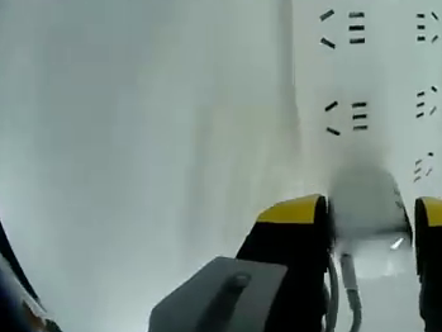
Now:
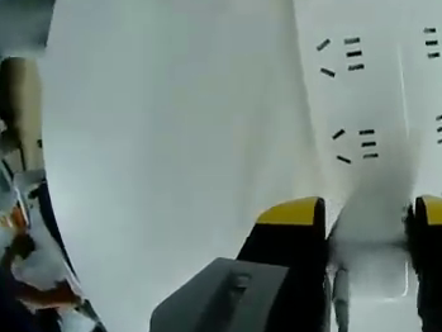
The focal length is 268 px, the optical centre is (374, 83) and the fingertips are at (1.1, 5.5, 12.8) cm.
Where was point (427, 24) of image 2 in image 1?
[419, 10]
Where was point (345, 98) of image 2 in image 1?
[342, 70]
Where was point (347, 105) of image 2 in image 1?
[343, 78]
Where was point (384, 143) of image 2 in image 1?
[374, 116]
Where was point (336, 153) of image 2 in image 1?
[326, 125]
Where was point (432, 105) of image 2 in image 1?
[415, 83]
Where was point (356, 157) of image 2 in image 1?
[346, 129]
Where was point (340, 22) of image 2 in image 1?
out of view
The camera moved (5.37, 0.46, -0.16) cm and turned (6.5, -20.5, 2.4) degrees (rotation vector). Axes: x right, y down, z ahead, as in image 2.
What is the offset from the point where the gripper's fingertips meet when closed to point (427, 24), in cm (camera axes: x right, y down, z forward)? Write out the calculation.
In image 1: (419, 10)
Lens distortion: small
Without the rotation = (419, 10) rotated by (-6.5, 20.5, -2.4) degrees = (523, 30)
Parallax in x = 523 - 427 = 96 px
Pixels from centre = 523 - 374 = 149 px
Depth = (focal length * move right - pixels from centre * move ahead) / parallax = (268 * 5.37 - 149 * (-0.16)) / 96 = (1439.16 - (-23.84)) / 96 = 1463 / 96 = 15.2 cm
Right of the camera: about 3.1 cm
Down from the camera: about -3.5 cm
From the fingertips = (right, down, depth) - fingertips = (3.1, -3.5, 15.2) - (1.1, 5.5, 12.8) = (2.0, -9.0, 2.4) cm
Would closing now pinch that exact spot? no
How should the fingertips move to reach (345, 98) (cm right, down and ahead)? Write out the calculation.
In image 1: (342, 70)
Lens distortion: small
Without the rotation = (342, 70) rotated by (-6.5, 20.5, -2.4) degrees = (440, 100)
Parallax in x = 440 - 345 = 95 px
Pixels from centre = 440 - 374 = 66 px
Depth = (focal length * move right - pixels from centre * move ahead) / parallax = (268 * 5.37 - 66 * (-0.16)) / 95 = (1439.16 - (-10.56)) / 95 = 1449.72 / 95 = 15.3 cm
Right of the camera = (x - centre x) * depth / focal length = (345 - 374) * 15.3 / 268 = -1.7 cm
Down from the camera = (y - centre y) * depth / focal length = (98 - 83) * 15.3 / 268 = 0.9 cm
From the fingertips = (right, down, depth) - fingertips = (-1.7, 0.9, 15.3) - (1.1, 5.5, 12.8) = (-2.8, -4.6, 2.5) cm
Would closing now pinch that exact spot? no
